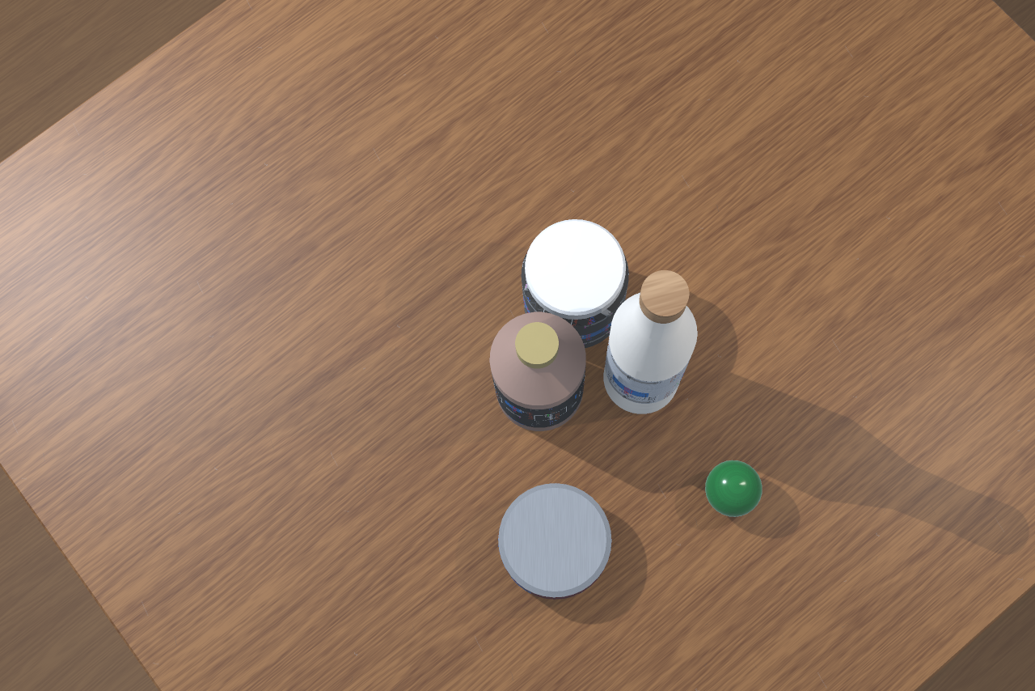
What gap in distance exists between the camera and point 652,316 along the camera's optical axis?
0.791 metres

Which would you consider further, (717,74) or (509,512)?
(717,74)

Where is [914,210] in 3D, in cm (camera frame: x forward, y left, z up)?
(103.7, -32.5, 11.0)

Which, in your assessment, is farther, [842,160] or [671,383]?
[842,160]

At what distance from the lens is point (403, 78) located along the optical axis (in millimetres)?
1081

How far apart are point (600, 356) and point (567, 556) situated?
0.168 meters

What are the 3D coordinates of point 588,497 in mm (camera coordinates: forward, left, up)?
(953, -53, -114)

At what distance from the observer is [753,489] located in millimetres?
945

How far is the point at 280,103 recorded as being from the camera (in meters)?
1.078

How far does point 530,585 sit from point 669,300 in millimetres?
269

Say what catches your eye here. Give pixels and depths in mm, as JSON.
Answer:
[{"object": "jar", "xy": [576, 277], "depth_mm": 931}, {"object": "can", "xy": [555, 540], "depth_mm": 944}]

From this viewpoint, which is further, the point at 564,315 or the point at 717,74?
the point at 717,74

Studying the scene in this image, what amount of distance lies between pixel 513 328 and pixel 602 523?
0.541ft

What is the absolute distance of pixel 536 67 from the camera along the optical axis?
107.9 cm

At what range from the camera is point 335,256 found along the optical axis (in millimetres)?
1042

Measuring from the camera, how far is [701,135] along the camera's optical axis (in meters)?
1.059

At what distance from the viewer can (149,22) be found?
1.808m

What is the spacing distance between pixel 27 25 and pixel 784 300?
1284mm
